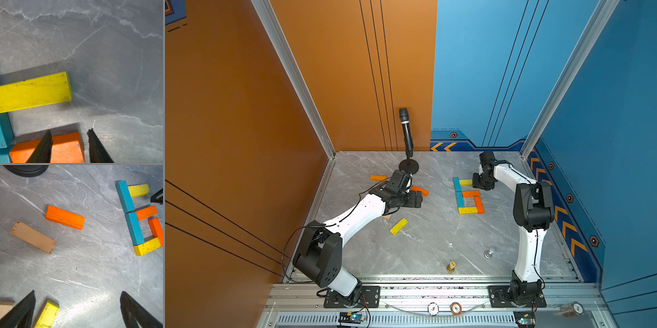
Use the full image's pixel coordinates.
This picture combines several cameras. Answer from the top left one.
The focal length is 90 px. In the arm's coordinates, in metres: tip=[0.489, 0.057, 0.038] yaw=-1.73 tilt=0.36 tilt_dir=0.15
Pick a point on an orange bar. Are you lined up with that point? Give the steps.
Orange bar: pixel (65, 148)
Going straight down, the gripper lands at: (73, 122)
Error right in the image ≈ -0.007 m
Error up in the image ≈ -0.023 m
Image right, in the arm's axes = (cos(yaw), sin(yaw)) = (cos(-1.73), sin(-1.73)) = (-0.159, -0.987)
Image up, in the arm's axes = (-sin(yaw), cos(yaw)) = (0.987, -0.159)
Move = error right * image right + error up * image up = -0.007 * (-0.159, -0.987) + (-0.023) * (0.987, -0.159) = (-0.022, 0.011) m
New position = tip + move = (0.489, 0.057) + (-0.022, 0.011) = (0.467, 0.068) m
Distance to move = sqrt((-0.022)^2 + 0.011^2) = 0.025 m
Lined up (within 0.02 m)? 0.025 >= 0.02, so no
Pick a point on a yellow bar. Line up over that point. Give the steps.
Yellow bar: pixel (32, 91)
Going straight down, the gripper lands at: (73, 122)
Error right in the image ≈ -0.044 m
Error up in the image ≈ 0.040 m
Image right, in the arm's axes = (cos(yaw), sin(yaw)) = (cos(-1.73), sin(-1.73)) = (-0.159, -0.987)
Image up, in the arm's axes = (-sin(yaw), cos(yaw)) = (0.987, -0.159)
Move = error right * image right + error up * image up = -0.044 * (-0.159, -0.987) + 0.040 * (0.987, -0.159) = (0.046, 0.037) m
New position = tip + move = (0.489, 0.057) + (0.046, 0.037) = (0.535, 0.094) m
Distance to move = sqrt(0.046^2 + 0.037^2) = 0.059 m
Already lined up (within 0.02 m)? 0.059 >= 0.02, so no
